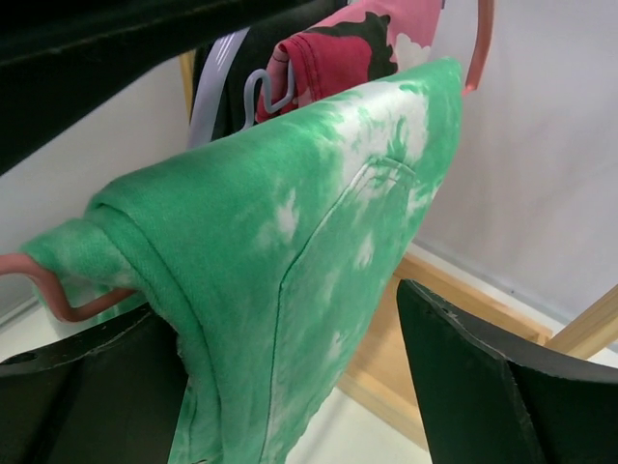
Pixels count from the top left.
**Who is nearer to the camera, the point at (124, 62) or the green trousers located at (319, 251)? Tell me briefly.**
the point at (124, 62)

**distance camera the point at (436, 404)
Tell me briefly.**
107 mm, roughly.

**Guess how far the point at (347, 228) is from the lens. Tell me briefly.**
About 180 mm.

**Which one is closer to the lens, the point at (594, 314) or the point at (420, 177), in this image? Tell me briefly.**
the point at (420, 177)

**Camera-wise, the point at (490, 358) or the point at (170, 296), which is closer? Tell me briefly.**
The closer one is the point at (490, 358).

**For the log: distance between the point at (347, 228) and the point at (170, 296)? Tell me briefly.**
Just about 96 mm.

